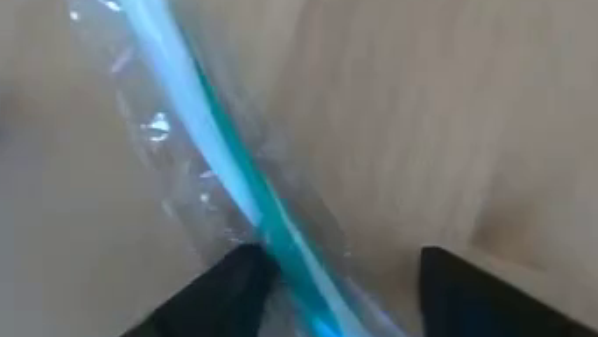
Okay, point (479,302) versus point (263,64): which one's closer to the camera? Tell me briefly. Looking at point (479,302) and point (263,64), what sits nearer the lens is point (479,302).
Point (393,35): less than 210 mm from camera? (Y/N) Y.
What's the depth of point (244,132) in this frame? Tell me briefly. In camera coordinates, point (244,132) has a depth of 103 mm.
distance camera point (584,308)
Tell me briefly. Point (584,308) has a depth from the camera of 108 mm.
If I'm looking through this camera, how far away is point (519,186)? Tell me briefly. The distance between the lens and point (519,186) is 107 mm.
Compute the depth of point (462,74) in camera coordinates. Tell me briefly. From the viewpoint of this photo, point (462,74) is 106 mm away.
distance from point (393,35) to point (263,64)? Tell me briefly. Between point (393,35) and point (263,64), the distance is 25 mm.
